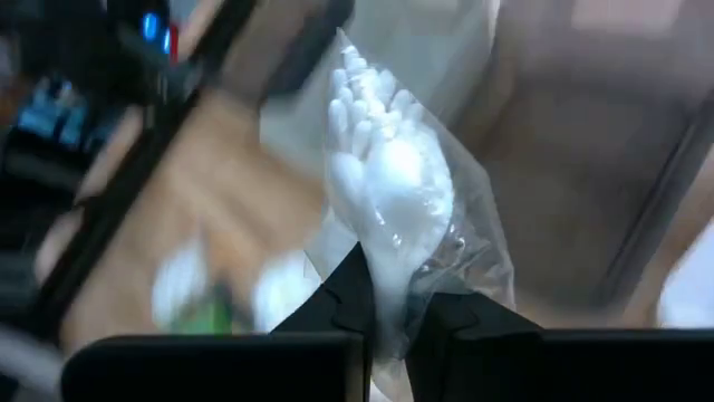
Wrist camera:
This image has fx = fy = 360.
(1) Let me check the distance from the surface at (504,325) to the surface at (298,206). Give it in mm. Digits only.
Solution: 343
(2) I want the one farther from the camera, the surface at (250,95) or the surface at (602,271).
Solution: surface at (250,95)
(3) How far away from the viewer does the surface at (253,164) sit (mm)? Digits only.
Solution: 448
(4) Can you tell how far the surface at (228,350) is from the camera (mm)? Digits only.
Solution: 35
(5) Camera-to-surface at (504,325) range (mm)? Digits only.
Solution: 59
